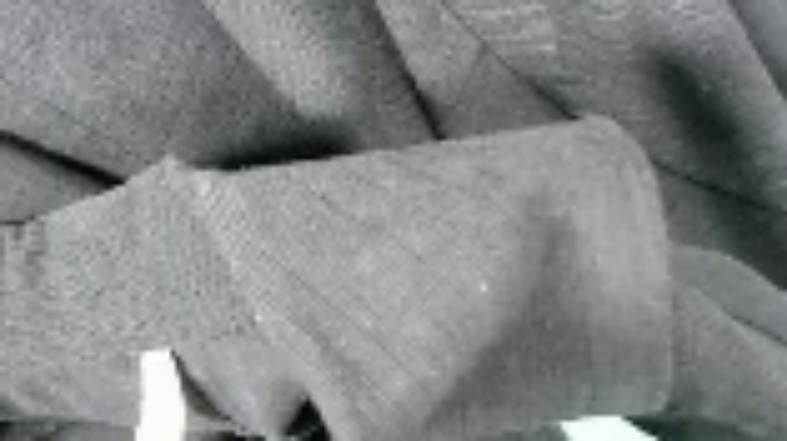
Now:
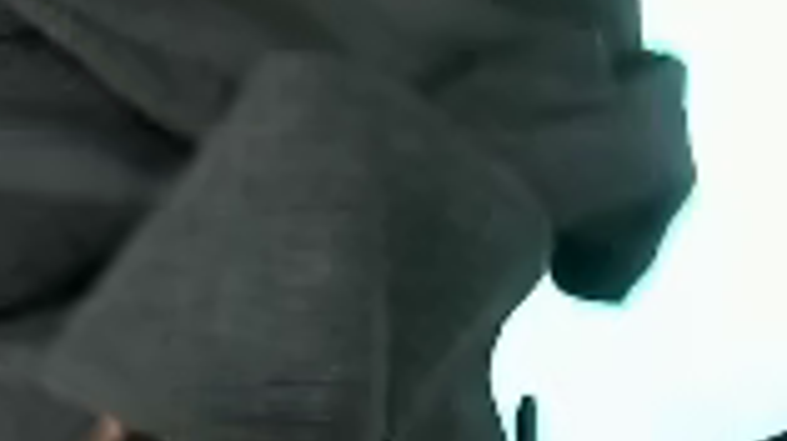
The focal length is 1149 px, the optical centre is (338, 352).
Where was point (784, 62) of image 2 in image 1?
out of view
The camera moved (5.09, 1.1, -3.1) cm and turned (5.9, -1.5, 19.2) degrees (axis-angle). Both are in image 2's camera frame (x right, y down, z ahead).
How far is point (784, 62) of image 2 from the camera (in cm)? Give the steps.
In image 1: out of view, so can't triangulate
Depth by eye ≈ 34.8 cm
